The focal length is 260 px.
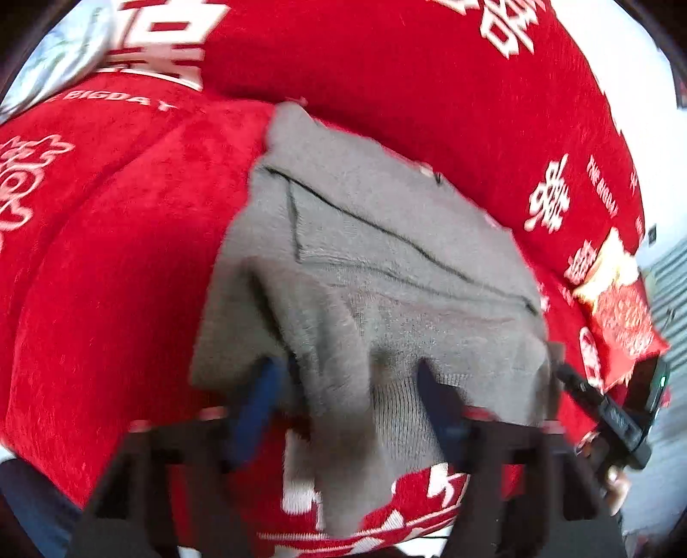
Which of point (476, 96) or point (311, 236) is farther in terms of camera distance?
point (476, 96)

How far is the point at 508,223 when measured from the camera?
516 millimetres

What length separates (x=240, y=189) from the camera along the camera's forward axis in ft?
0.582

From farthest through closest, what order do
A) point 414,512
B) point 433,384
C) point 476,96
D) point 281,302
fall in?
point 476,96 > point 414,512 > point 281,302 > point 433,384

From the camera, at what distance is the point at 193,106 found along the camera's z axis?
26.4cm

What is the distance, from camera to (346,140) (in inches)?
11.90

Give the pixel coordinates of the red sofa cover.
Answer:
(107,279)

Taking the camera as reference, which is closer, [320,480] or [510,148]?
[320,480]

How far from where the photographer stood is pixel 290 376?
11.7 centimetres

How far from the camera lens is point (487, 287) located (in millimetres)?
250

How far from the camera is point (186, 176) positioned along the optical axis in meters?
0.165

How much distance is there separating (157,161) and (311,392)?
8.94 inches

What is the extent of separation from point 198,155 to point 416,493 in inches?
12.71

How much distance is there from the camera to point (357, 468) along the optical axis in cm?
10.5

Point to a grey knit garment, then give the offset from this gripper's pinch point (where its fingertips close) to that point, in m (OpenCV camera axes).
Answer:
(387,266), offset (0.030, -0.054, 0.059)

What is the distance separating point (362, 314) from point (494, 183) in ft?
1.512

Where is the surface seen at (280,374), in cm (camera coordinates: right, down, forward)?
(-2.9, 3.6, 11.1)

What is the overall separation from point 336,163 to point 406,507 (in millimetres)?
299

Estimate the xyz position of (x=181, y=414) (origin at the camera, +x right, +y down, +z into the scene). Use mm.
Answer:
(-79, 58, 99)
